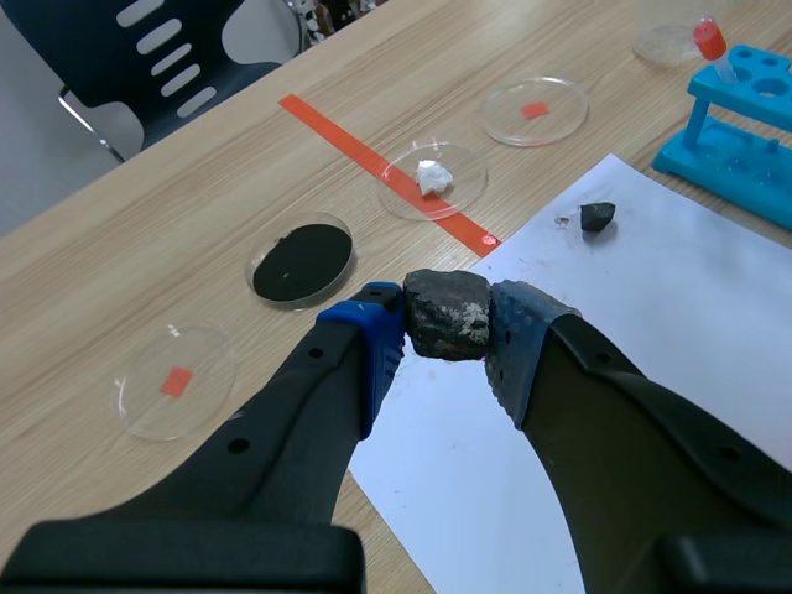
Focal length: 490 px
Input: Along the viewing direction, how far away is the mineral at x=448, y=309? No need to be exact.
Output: 0.14 m
